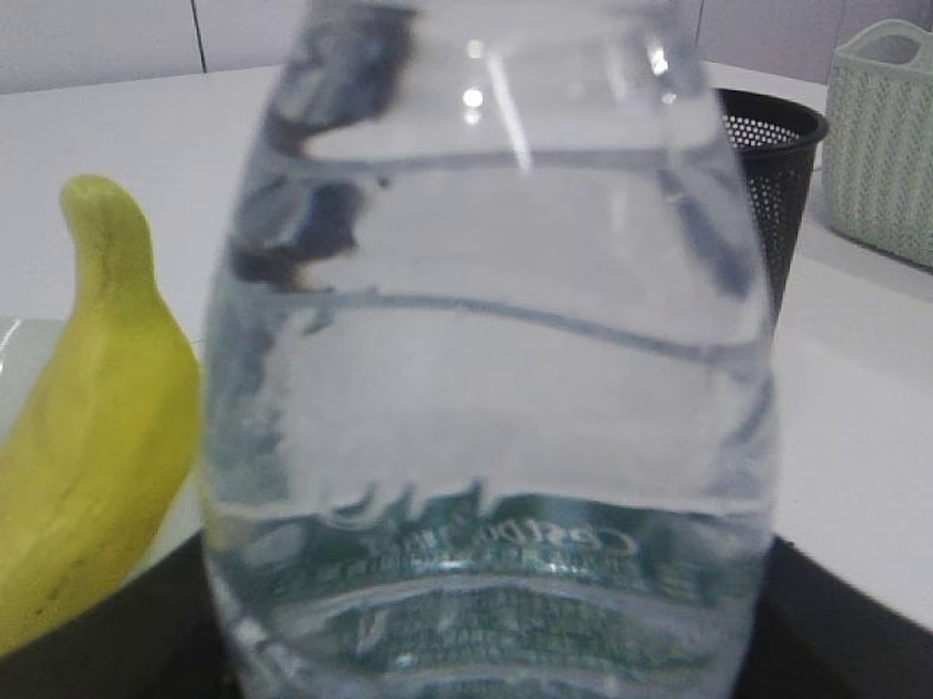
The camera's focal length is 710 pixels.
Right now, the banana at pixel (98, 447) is 8.8 centimeters from the gripper tips.
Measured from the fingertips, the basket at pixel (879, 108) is 33.2 centimeters away.
